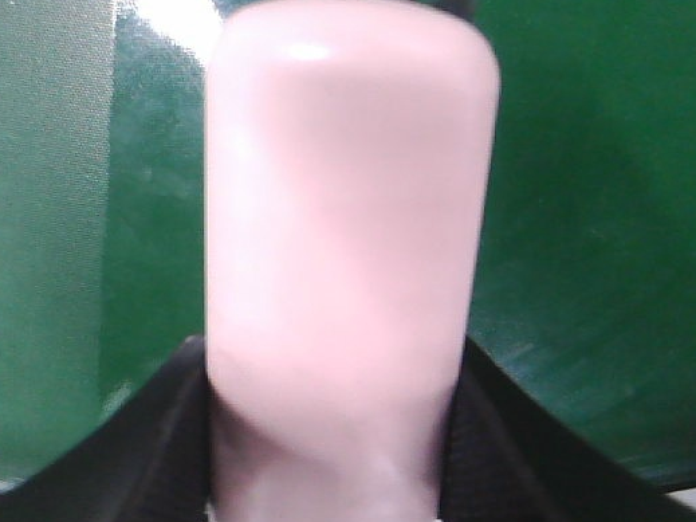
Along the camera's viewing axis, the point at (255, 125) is 9 centimeters out.
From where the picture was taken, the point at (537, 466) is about 8 centimeters away.
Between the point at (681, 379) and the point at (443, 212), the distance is 21 centimeters.
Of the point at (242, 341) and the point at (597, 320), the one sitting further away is the point at (597, 320).
